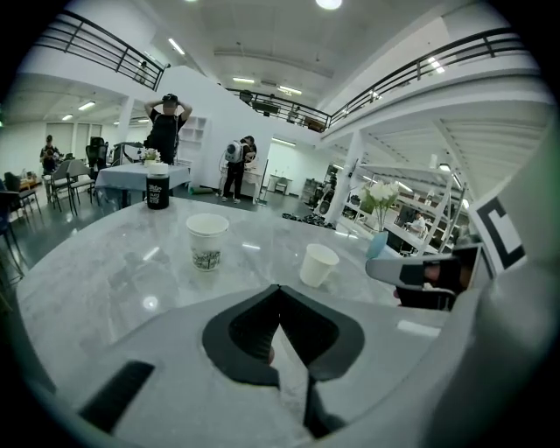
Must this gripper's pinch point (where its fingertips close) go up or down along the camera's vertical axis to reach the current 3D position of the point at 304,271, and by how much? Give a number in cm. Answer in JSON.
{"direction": "down", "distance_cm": 5.8}

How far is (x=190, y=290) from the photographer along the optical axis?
17.9cm

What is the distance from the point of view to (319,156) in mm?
5131

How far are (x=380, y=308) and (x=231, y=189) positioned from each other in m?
3.408

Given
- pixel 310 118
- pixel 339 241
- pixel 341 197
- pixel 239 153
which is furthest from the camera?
pixel 310 118

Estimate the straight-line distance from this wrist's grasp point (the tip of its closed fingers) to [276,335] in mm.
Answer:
122

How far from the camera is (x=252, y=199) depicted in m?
3.484

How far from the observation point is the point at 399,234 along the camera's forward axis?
1.331 meters

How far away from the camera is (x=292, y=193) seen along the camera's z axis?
5595mm

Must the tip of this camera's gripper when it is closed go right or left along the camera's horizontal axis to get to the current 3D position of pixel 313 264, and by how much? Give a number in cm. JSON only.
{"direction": "right", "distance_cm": 5.7}

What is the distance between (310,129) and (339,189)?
10.266ft

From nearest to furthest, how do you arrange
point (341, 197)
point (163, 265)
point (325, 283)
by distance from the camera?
point (163, 265) → point (325, 283) → point (341, 197)

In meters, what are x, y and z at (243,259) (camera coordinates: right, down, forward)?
(-0.084, 0.091, 0.292)

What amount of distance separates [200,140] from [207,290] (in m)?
3.808

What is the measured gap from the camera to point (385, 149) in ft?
9.457

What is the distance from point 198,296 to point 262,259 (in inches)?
6.46

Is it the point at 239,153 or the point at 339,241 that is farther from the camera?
the point at 239,153

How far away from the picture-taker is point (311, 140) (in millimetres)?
4496

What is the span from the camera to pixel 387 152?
292.8 cm

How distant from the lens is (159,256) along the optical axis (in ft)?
0.691

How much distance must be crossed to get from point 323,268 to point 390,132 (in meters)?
3.298

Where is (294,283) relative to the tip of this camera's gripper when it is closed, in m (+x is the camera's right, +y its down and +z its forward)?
(0.022, 0.080, 0.155)

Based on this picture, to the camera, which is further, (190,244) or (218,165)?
(218,165)

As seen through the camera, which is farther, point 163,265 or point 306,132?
point 306,132

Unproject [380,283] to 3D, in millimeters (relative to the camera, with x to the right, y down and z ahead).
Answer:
(304, 192, 324)

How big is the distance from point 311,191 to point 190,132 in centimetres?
462.1

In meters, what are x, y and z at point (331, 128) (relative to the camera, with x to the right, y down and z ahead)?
(1.650, -2.991, 3.627)
